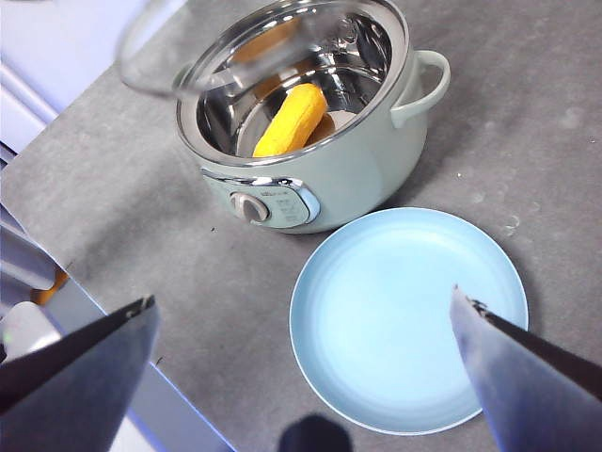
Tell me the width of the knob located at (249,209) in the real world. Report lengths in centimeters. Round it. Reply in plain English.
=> The breadth of the knob located at (249,209) is about 4 centimetres.
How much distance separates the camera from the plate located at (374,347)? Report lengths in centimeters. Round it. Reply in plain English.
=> The camera is separated from the plate located at (374,347) by 37 centimetres.
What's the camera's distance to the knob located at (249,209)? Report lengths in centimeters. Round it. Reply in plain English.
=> From where the picture was taken, the knob located at (249,209) is about 40 centimetres away.
